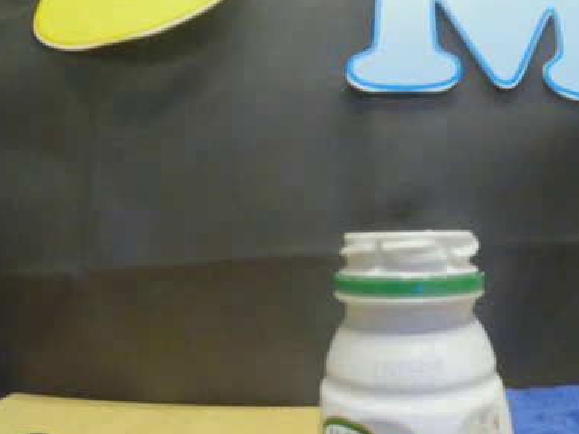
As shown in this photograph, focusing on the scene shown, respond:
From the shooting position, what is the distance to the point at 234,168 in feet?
1.681

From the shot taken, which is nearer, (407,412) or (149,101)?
(407,412)

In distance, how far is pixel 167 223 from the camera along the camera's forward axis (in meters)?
0.517

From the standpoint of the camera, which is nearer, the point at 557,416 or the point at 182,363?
the point at 557,416

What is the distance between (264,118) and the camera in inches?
20.19

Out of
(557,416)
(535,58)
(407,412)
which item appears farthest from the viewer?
(535,58)

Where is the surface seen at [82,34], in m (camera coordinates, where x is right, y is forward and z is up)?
(-0.288, 0.555, 0.285)

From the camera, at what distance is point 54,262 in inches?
20.99

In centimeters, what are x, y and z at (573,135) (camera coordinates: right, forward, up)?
(31.2, 46.8, 11.9)

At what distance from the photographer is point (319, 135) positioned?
1.651ft

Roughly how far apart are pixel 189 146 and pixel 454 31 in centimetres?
33.0

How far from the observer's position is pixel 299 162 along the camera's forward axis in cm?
50.3

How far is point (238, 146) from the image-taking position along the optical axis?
51.4cm

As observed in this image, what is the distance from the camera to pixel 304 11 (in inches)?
20.52

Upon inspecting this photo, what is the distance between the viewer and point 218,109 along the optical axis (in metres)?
0.521

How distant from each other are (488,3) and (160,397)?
0.662 meters

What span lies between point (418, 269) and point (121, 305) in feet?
1.595

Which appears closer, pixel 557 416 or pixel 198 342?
pixel 557 416

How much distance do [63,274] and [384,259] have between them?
525 mm

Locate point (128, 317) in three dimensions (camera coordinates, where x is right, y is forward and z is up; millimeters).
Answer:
(-190, 520, -121)

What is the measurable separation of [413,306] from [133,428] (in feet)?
1.580

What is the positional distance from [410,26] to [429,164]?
0.630 feet

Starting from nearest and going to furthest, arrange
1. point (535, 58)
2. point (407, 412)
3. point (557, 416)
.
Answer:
point (407, 412), point (557, 416), point (535, 58)
